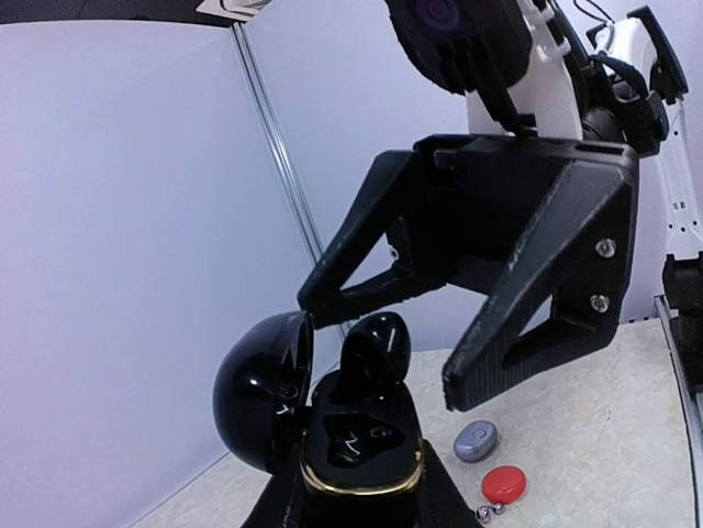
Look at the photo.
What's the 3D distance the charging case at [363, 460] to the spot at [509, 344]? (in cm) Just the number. 4.5
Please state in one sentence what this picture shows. The picture shows a black robotic gripper with open jaws near a glossy black object with a rounded, open lid, above a pale surface.
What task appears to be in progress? Apparently handling a small open black case
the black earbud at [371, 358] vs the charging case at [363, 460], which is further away black earbud
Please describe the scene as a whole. A black two-jawed robotic gripper reaches in from the upper right, close to a glossy black object with a gold-coloured rim and an open rounded lid. A blue-grey rounded object, a red rounded object and some small shiny items rest on the pale surface beyond. Plain light-coloured panels form the background, and parts of another robotic arm are visible on the right.
